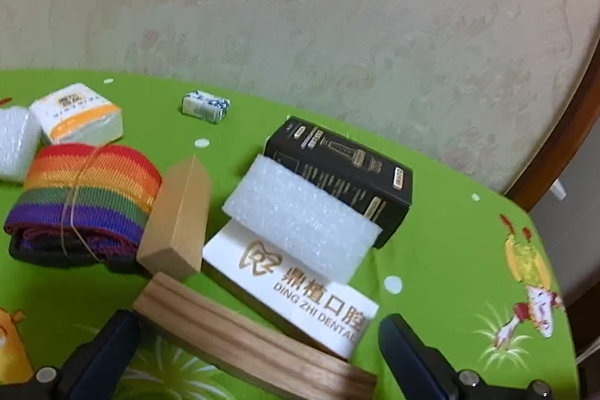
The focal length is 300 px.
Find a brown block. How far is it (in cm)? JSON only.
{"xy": [171, 244], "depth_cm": 11.0}
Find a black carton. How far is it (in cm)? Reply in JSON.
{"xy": [370, 182], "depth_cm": 14.0}
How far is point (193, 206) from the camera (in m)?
0.131
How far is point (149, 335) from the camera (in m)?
0.112
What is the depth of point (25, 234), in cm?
10.4
